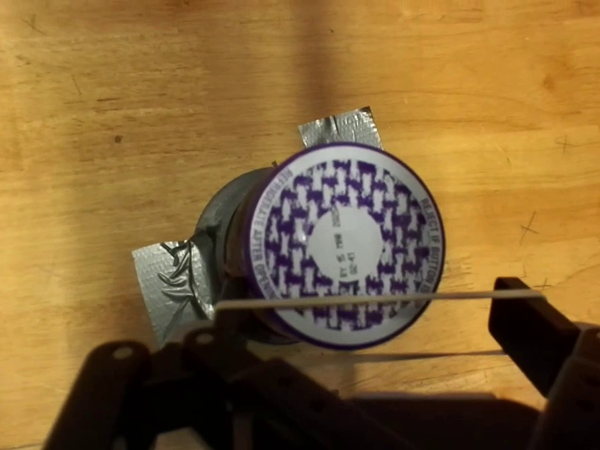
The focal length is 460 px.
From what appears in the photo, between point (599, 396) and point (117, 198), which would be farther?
point (117, 198)

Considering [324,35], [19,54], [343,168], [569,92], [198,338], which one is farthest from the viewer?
[569,92]

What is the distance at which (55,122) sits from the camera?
10.04 inches

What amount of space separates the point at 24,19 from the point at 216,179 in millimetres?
140

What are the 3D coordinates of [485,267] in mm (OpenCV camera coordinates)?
(119, 28, 300)

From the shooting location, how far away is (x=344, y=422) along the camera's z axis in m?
0.079

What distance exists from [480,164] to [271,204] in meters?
0.212

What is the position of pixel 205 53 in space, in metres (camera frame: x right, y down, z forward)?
(-0.057, -0.104, 0.276)

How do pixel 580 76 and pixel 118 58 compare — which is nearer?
pixel 118 58

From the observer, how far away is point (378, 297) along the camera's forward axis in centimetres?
14.1

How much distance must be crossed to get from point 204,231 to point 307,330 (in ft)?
0.467

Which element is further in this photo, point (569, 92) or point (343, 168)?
point (569, 92)

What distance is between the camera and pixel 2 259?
0.244 m

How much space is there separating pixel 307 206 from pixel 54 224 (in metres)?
0.176

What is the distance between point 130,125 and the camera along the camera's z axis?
0.263 m

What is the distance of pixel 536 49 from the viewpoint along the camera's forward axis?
0.322m

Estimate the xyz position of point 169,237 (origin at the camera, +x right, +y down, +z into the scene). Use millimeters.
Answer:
(-75, 7, 262)

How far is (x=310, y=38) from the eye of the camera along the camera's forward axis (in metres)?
0.290

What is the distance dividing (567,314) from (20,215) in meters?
0.341

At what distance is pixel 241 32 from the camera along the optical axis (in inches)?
11.07

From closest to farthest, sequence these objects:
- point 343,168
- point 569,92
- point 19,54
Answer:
point 343,168 < point 19,54 < point 569,92

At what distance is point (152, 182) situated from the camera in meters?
0.263
